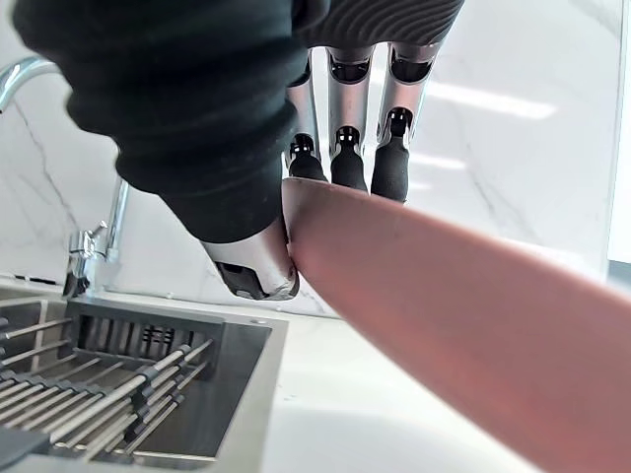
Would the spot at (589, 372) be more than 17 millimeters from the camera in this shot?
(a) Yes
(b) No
a
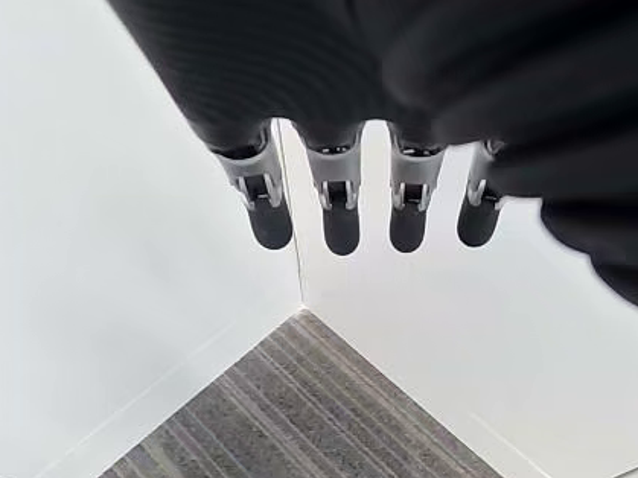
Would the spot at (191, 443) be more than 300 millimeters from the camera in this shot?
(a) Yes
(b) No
a
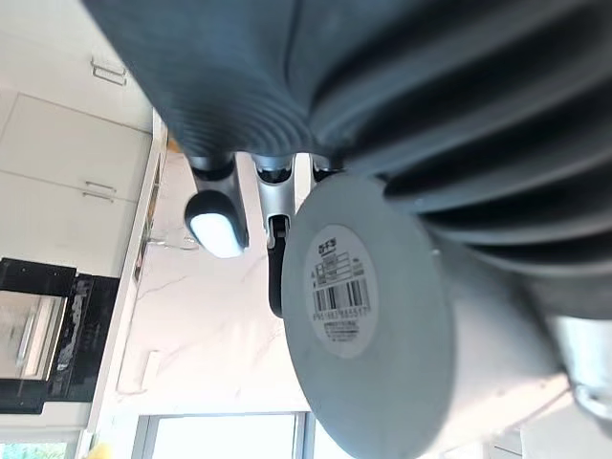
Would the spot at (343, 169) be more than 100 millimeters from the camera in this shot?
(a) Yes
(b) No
b
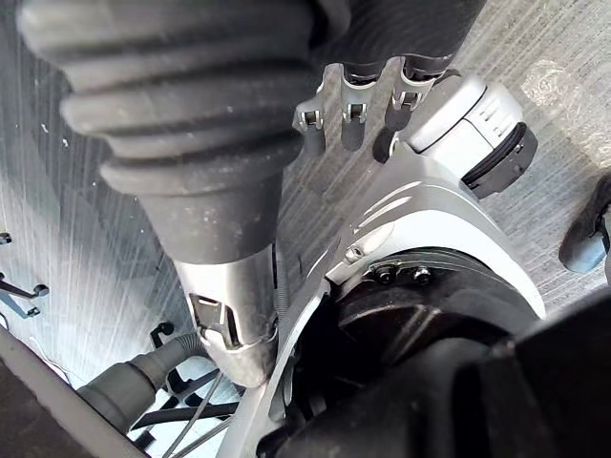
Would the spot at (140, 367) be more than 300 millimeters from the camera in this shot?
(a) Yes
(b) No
a
